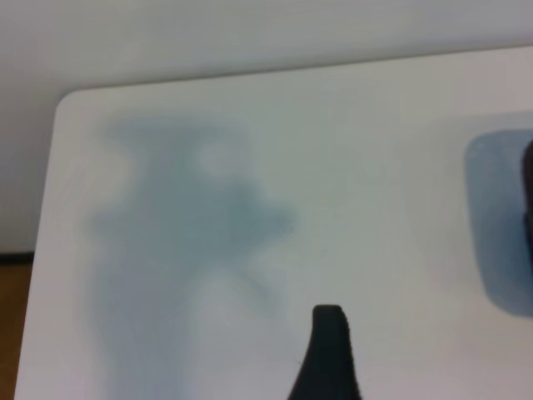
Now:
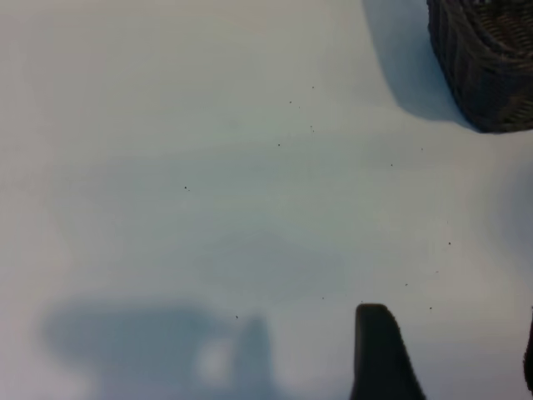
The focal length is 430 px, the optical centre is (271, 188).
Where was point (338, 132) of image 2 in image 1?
[411, 276]
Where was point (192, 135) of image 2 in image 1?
[283, 265]
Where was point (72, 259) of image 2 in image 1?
[192, 375]
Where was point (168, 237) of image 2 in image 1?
[264, 364]
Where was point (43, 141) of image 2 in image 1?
[163, 260]
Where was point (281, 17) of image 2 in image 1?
[367, 135]
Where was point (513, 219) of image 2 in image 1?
out of view
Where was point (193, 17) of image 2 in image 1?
[285, 130]
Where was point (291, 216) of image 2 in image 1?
[363, 357]
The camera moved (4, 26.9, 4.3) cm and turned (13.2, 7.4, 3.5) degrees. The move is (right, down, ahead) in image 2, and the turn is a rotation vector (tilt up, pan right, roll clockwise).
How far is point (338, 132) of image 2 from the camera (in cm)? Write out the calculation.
Match in image 1: (411, 276)
Lens distortion: small
Corrected for the turn = (411, 276) rotated by (-13.2, -7.4, -3.5) degrees = (368, 373)
Shift in y = 373 - 132 = 241 px
Pixels from centre = 373 - 188 = 185 px
Depth = (focal length · move down - pixels from centre · move ahead) / shift = (430 · 26.9 - 185 · 4.3) / 241 = (11567 - 795.5) / 241 = 10771.5 / 241 = 44.7 cm
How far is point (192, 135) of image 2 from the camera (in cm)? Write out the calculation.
Match in image 1: (283, 265)
Lens distortion: small
Corrected for the turn = (283, 265) rotated by (-13.2, -7.4, -3.5) degrees = (234, 375)
Shift in y = 375 - 135 = 240 px
Pixels from centre = 375 - 188 = 187 px
Depth = (focal length · move down - pixels from centre · move ahead) / shift = (430 · 26.9 - 187 · 4.3) / 240 = (11567 - 804.1) / 240 = 10762.9 / 240 = 44.8 cm
